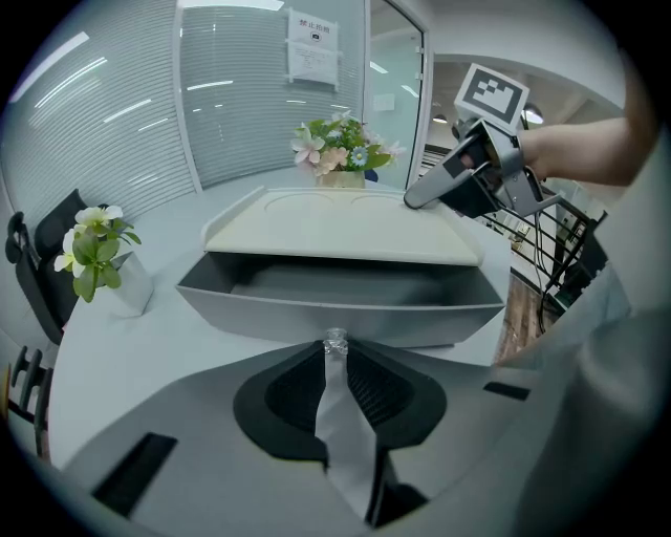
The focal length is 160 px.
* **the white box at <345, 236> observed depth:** 12.5 cm
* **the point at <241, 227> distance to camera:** 13.6 cm
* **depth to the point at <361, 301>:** 15.1 cm
